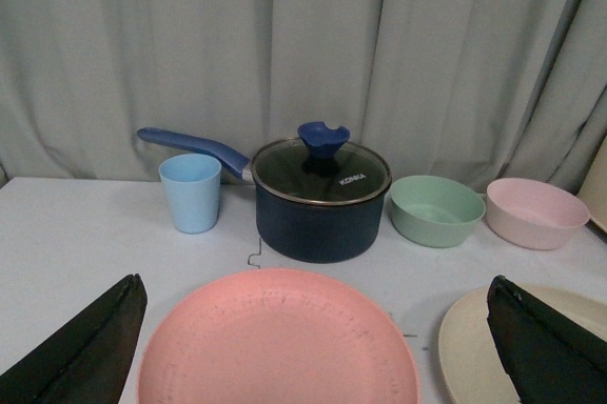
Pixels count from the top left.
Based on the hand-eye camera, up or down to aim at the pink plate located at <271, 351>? down
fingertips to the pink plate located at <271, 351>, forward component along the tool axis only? 18.3 centimetres
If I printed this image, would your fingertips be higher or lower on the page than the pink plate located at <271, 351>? higher
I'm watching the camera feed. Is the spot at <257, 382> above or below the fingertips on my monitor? below
